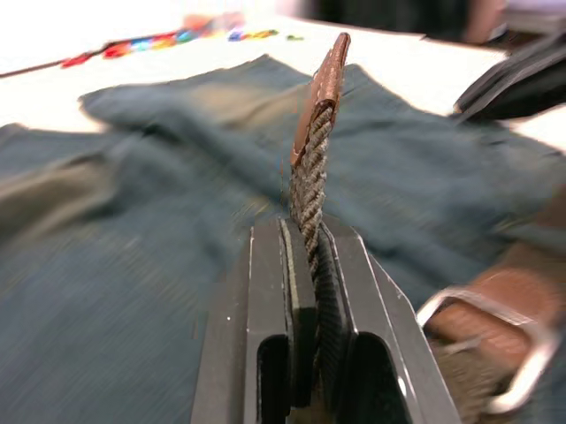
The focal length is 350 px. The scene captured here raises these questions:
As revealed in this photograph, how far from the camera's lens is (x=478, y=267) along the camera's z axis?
17.6 centimetres

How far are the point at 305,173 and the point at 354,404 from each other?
4.9 centimetres

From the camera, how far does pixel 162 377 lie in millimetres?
141

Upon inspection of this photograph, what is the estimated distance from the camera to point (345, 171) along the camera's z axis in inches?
9.92

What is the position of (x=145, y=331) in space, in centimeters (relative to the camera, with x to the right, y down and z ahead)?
(-6.2, 5.5, 15.7)

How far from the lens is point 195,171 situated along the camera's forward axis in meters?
0.252

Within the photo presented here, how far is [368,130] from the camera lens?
1.011 ft

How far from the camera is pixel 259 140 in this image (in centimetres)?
27.9

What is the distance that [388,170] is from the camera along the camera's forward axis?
0.842 feet

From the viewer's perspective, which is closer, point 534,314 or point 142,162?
point 534,314

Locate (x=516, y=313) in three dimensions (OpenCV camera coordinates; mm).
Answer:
(88, 39, 131)

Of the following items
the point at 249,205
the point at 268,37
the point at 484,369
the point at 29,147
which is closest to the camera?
the point at 484,369

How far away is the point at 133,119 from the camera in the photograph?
0.325m

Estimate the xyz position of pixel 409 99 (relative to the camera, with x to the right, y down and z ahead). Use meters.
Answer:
(0.137, -0.121, 0.378)

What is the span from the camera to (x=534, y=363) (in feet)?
0.382

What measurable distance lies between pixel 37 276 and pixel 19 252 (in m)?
0.022

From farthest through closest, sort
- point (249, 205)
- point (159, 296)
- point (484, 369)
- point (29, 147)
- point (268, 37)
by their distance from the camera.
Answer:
point (268, 37) → point (29, 147) → point (249, 205) → point (159, 296) → point (484, 369)

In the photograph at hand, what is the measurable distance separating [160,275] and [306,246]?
0.425ft

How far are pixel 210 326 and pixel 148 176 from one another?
0.202 meters

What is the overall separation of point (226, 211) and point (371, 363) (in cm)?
17.6

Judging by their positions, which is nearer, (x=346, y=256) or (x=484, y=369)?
(x=346, y=256)

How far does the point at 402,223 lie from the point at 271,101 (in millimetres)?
213

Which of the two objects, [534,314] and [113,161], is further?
[113,161]
